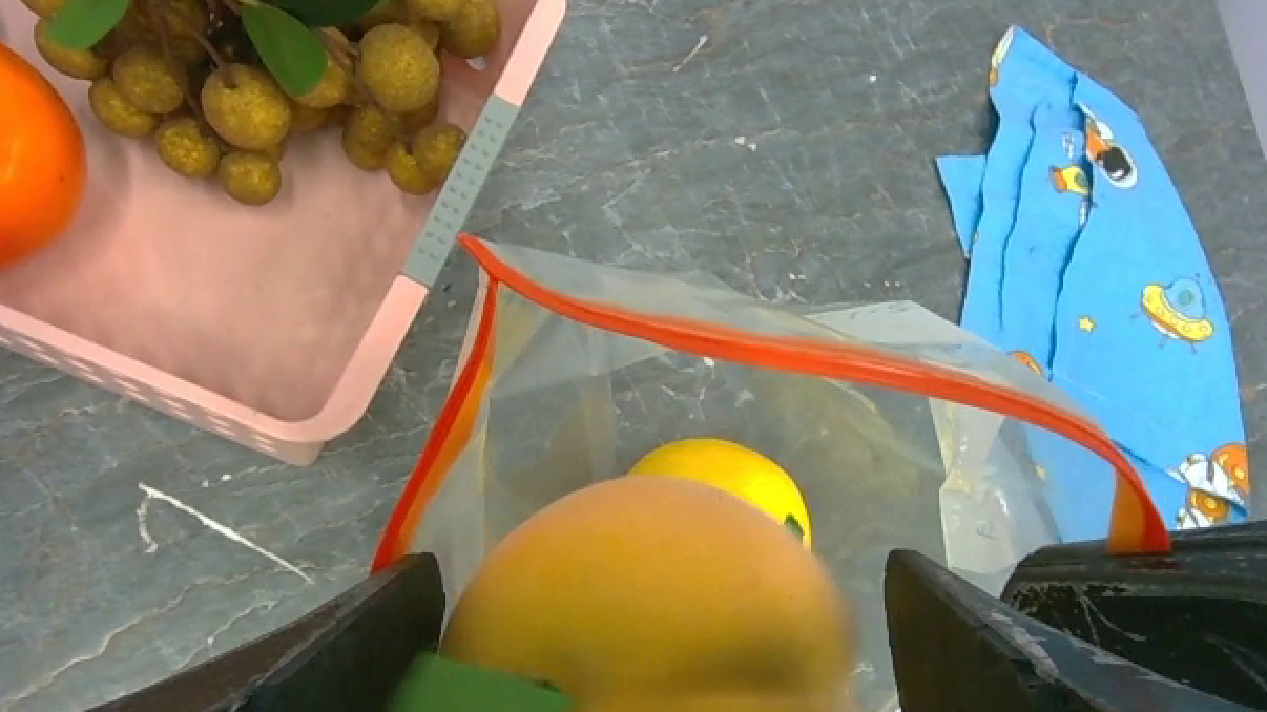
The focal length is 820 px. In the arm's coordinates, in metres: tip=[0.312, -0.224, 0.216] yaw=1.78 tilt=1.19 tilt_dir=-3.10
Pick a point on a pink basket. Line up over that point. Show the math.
Pink basket: at (255, 324)
Spot straight below the gripper: (659, 570)
Gap right in the image ≈ -0.093 m
Gap up in the image ≈ 0.119 m
Image right, in the arm's axes = (cos(yaw), sin(yaw)) = (cos(1.78), sin(1.78)) = (-0.208, 0.978)
Image up, in the arm's axes = (-sin(yaw), cos(yaw)) = (-0.978, -0.208)
Move = gap right · image right + gap up · image up = -0.093 · (-0.208, 0.978) + 0.119 · (-0.978, -0.208) = (-0.097, -0.116) m
Target = tip + move = (0.312, -0.224) + (-0.097, -0.116) = (0.215, -0.340) m
Distance to move = √((-0.097)² + (-0.116)²) = 0.151 m
Lined up before moving (within 0.02 m)? 0.151 ≥ 0.02, so no
